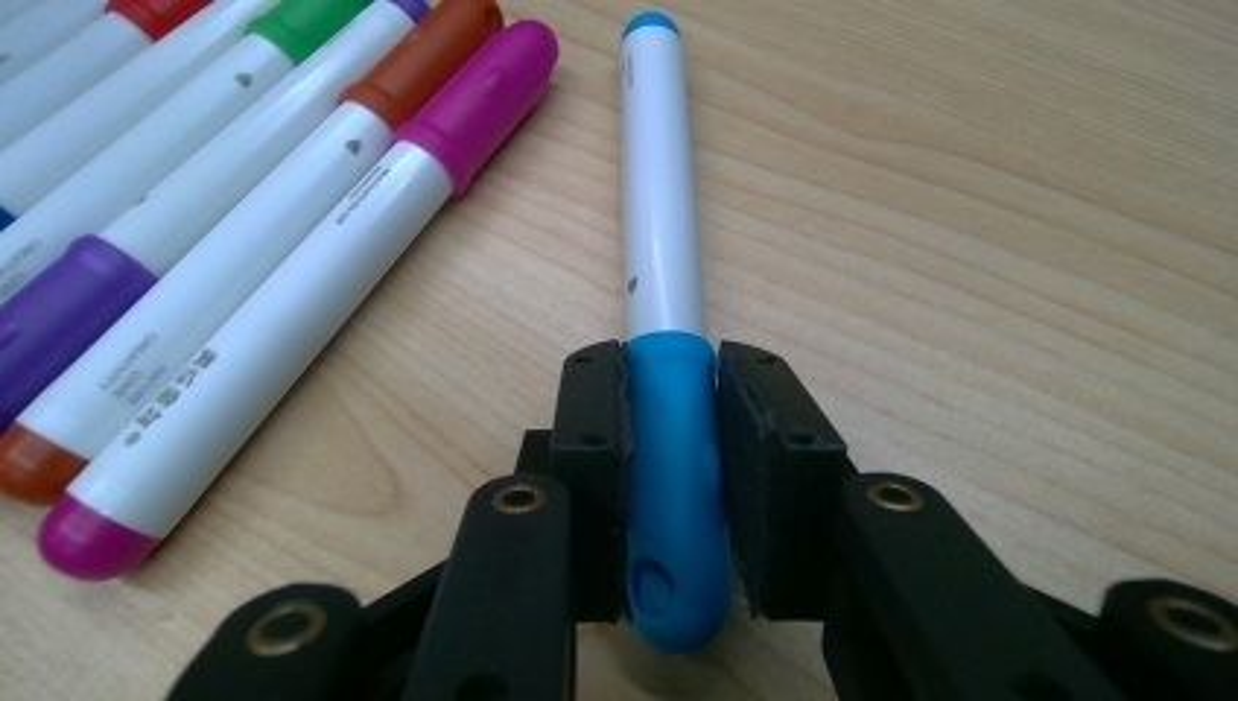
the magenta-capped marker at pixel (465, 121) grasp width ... 15 millimetres
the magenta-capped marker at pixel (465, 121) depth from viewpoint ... 130 millimetres
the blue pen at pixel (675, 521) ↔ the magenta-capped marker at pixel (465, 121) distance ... 94 millimetres
